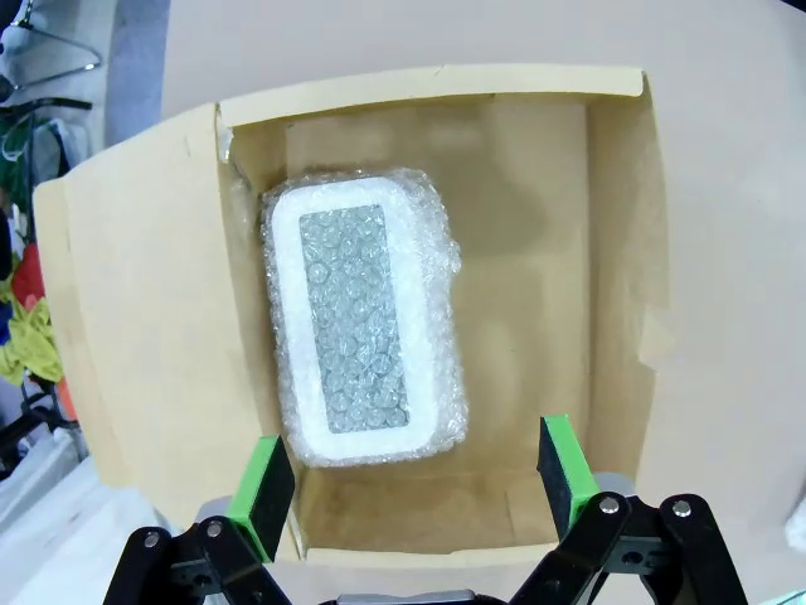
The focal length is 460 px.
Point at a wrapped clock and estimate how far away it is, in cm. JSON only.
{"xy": [363, 315], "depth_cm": 21.5}
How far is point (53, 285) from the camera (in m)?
0.248
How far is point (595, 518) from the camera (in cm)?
8.9
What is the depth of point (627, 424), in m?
0.219
